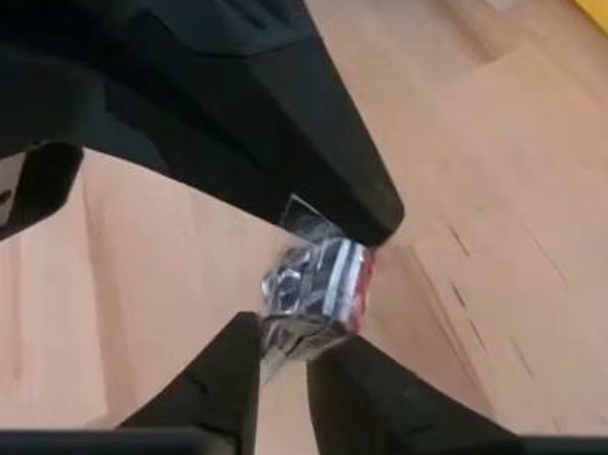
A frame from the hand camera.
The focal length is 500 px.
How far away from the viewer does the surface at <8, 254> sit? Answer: That's 27.0cm.
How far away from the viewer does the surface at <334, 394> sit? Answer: That's 8.0cm.
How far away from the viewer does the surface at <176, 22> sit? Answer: That's 7.4cm.
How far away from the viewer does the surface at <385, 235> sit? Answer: That's 8.4cm.
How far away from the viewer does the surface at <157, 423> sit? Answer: That's 5.8cm.
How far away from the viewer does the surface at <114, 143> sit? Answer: That's 8.8cm.
